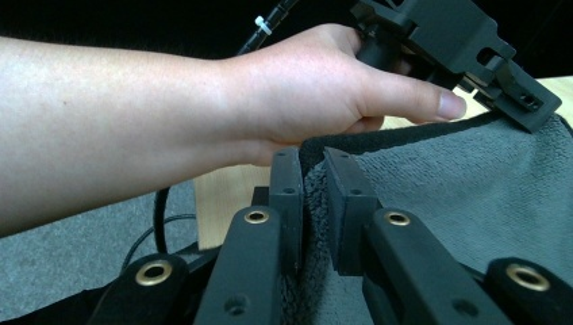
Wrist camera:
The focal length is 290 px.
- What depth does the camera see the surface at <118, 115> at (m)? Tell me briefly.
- The camera sees the surface at <118, 115> at a depth of 0.145 m.
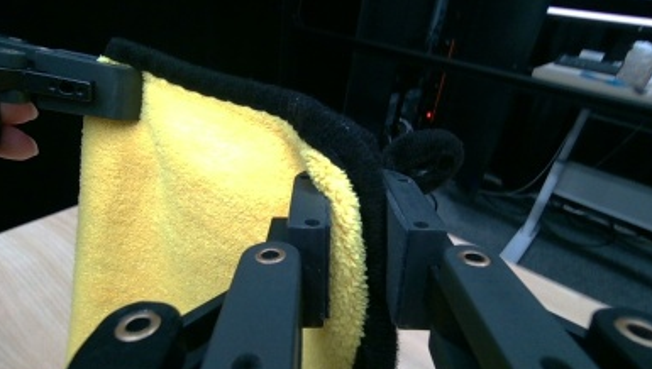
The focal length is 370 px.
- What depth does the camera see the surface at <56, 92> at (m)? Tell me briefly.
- The camera sees the surface at <56, 92> at a depth of 0.148 m.
